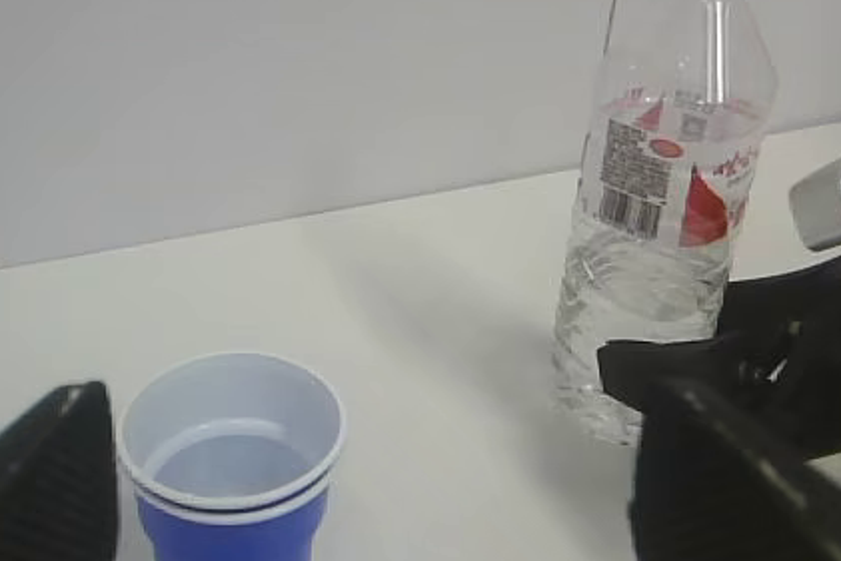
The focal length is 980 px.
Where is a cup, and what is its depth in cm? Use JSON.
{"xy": [228, 446], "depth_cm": 36.0}
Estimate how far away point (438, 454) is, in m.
0.438
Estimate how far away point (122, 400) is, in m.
0.460
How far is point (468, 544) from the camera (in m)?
0.393
